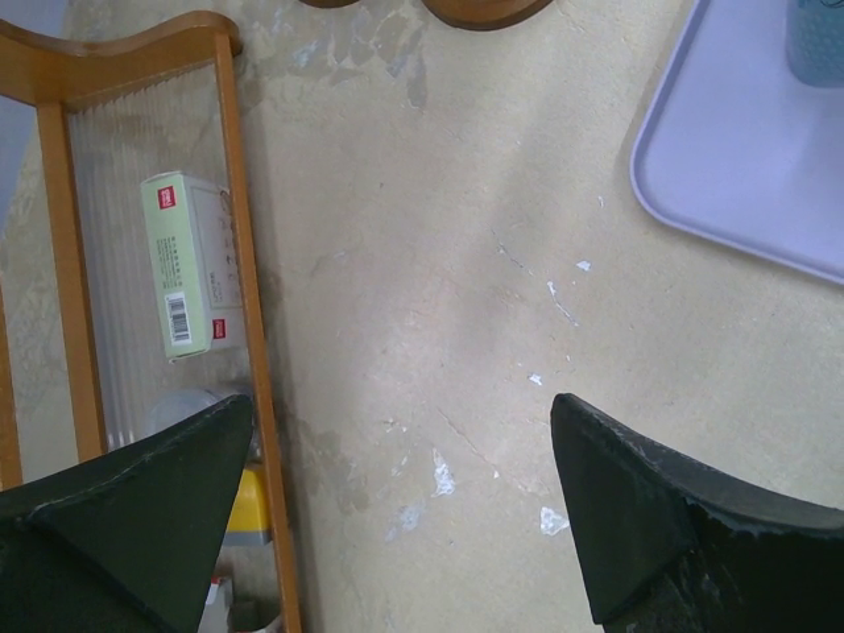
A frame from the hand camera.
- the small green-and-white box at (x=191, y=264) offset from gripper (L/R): Left: 13.6cm
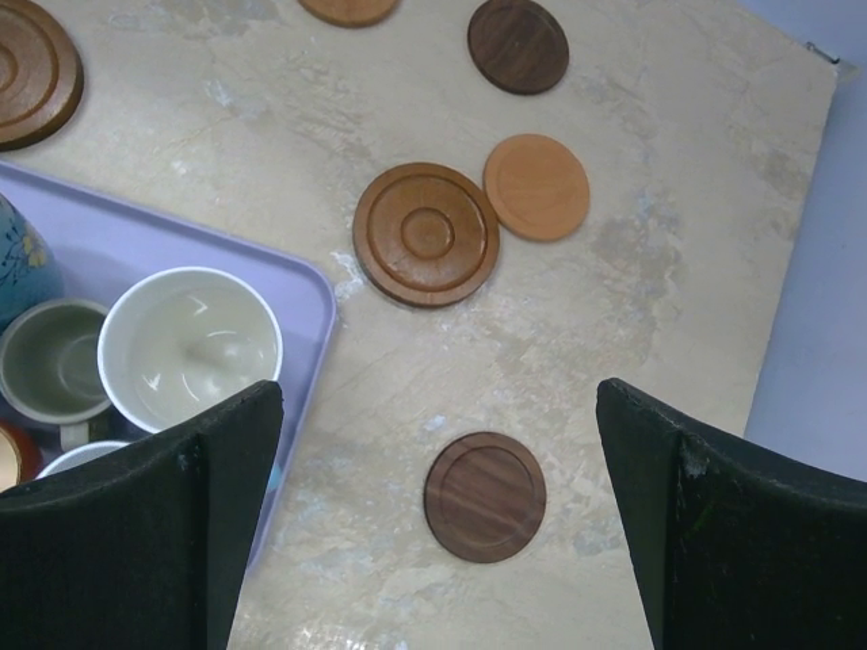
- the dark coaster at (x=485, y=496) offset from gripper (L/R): Right: 3.2cm
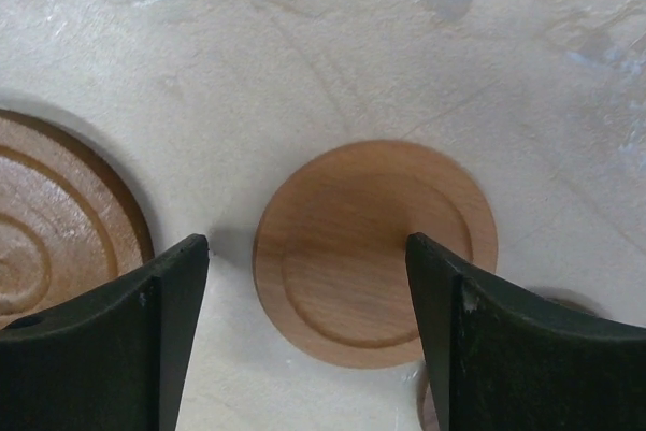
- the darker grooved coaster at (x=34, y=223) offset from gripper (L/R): Left: 9.4cm
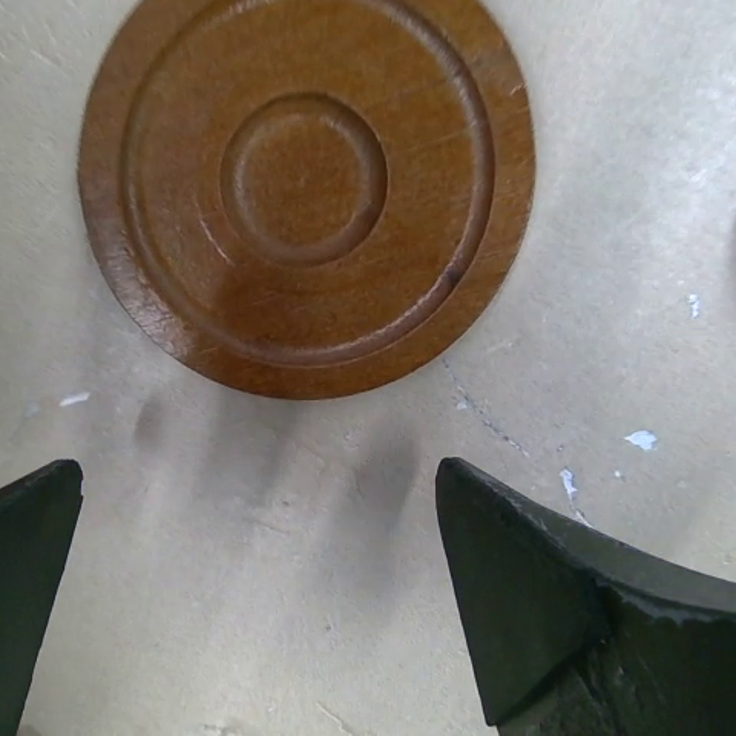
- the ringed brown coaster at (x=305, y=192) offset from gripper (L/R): Right: 1.3cm
